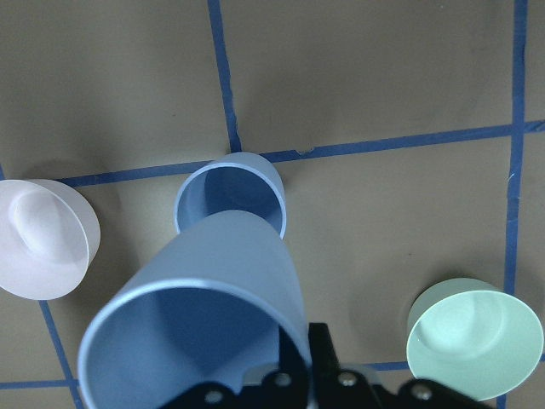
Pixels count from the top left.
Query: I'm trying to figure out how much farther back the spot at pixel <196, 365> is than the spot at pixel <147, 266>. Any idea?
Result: About 3.6 centimeters.
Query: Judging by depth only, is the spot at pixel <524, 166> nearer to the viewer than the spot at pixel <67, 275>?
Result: Yes.
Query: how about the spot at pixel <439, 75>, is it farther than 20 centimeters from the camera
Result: Yes.
